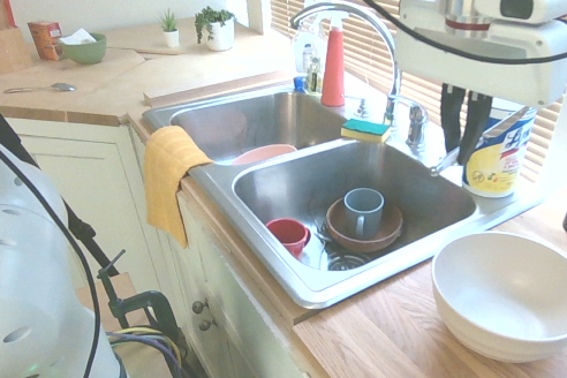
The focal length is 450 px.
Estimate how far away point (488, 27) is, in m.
0.429
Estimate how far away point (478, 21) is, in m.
0.430
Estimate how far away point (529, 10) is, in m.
0.385
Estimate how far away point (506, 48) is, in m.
0.433
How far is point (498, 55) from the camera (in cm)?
44.0
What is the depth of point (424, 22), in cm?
48.8
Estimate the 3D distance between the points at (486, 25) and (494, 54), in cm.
2.9
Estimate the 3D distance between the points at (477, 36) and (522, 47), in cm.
4.9
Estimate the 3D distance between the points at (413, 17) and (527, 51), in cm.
13.6
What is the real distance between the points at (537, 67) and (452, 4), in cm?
9.9
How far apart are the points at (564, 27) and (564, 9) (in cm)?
1.7
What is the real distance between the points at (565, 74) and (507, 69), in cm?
5.5
